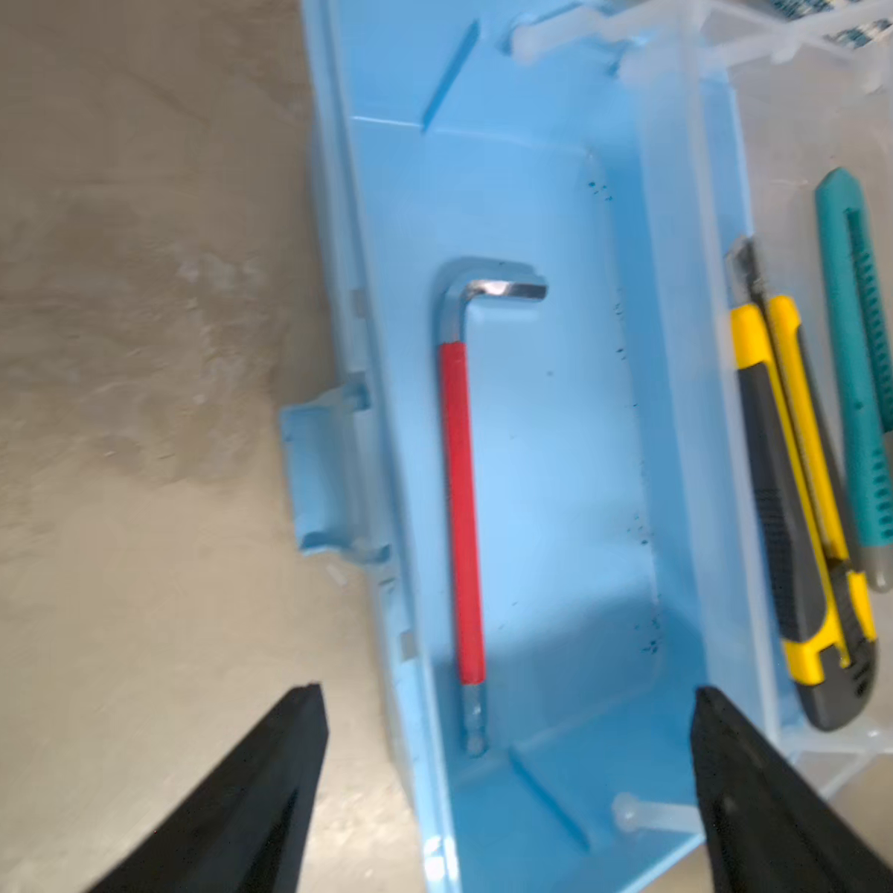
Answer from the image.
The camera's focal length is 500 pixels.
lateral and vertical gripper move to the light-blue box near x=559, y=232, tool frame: Right 3 cm and up 6 cm.
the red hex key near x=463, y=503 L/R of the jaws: Left.
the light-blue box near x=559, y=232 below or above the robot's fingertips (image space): Above.
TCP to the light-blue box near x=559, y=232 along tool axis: 19 cm.
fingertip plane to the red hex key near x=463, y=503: 11 cm.
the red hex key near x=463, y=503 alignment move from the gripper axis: Left 1 cm and down 3 cm.
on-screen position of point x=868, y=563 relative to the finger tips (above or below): Above.
